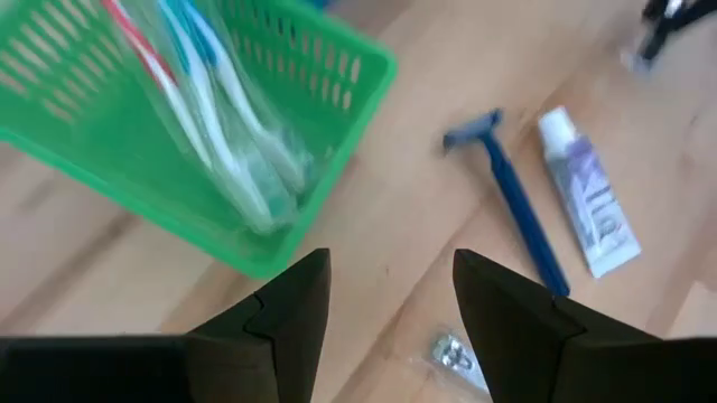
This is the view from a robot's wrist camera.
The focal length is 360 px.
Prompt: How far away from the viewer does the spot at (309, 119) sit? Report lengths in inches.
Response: ~8.2 in

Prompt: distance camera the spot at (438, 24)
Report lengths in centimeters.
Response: ~23.6 cm

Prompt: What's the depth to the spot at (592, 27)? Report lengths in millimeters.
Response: ~252 mm

